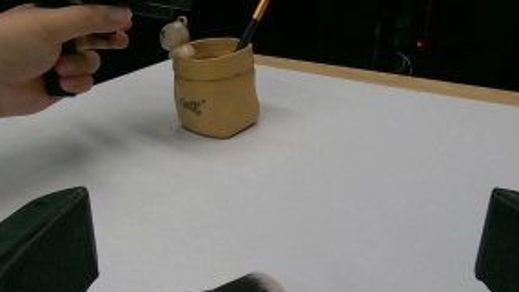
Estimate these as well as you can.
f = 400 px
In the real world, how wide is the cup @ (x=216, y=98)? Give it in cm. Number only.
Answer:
7.5
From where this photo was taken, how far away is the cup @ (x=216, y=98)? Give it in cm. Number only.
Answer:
35.4
